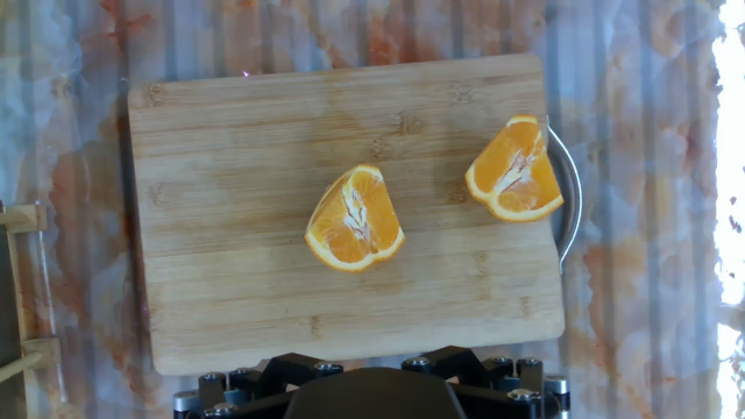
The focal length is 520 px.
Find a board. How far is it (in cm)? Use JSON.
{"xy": [247, 141], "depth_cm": 42.7}
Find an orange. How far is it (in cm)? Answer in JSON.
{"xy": [353, 232], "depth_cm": 39.1}
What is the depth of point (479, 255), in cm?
43.1
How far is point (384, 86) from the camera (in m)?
0.430
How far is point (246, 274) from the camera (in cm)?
42.8
